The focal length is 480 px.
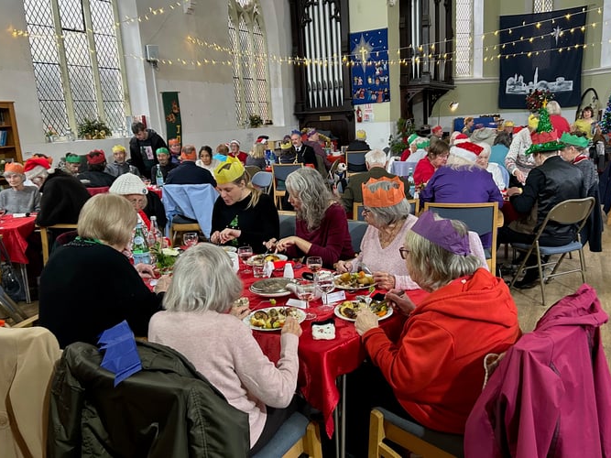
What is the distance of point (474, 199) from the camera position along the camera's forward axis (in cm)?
384

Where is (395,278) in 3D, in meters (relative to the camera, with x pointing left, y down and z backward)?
(-0.42, 0.23, -2.27)

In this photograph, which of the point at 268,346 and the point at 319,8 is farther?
the point at 319,8

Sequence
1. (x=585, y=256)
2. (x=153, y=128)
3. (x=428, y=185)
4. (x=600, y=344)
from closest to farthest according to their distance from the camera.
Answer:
1. (x=600, y=344)
2. (x=428, y=185)
3. (x=585, y=256)
4. (x=153, y=128)

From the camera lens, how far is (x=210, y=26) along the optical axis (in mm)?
9953

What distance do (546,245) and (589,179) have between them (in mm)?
1107

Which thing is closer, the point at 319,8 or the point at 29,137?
the point at 29,137

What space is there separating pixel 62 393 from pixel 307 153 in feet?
22.5

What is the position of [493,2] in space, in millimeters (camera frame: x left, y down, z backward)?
(-5289, -6381, -13490)

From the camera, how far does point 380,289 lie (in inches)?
88.2

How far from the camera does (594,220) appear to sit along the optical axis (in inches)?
167

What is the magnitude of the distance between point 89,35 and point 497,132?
6.83 metres

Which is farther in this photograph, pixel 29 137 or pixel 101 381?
pixel 29 137

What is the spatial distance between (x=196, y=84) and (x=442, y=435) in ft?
30.6

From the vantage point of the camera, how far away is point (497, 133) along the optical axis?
7125mm

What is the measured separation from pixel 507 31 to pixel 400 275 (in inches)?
534

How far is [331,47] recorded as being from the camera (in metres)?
11.6

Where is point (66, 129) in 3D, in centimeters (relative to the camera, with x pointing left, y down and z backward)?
(382, -159, -786)

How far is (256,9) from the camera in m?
11.4

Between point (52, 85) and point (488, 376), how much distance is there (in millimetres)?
8156

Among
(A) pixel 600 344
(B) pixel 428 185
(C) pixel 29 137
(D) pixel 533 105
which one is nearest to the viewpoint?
(A) pixel 600 344

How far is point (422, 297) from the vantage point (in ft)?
6.94

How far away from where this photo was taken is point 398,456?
175 cm
